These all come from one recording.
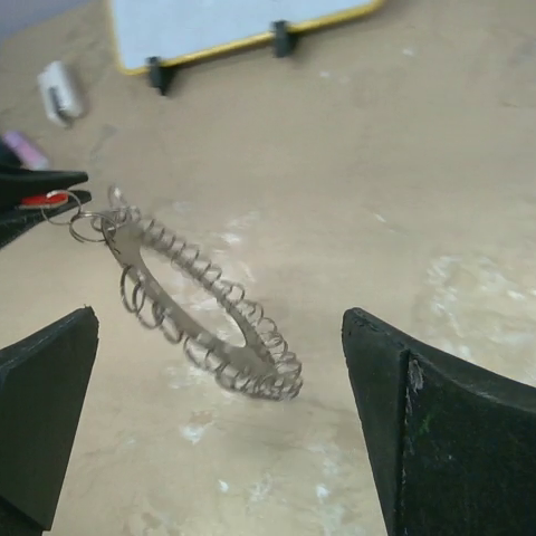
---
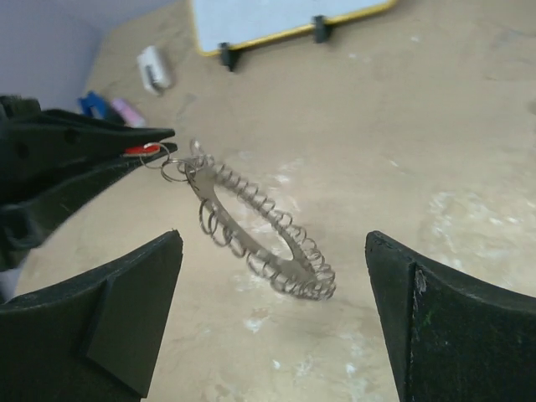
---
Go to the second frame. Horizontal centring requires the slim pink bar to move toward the right.
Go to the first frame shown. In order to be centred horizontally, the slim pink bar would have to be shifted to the right.
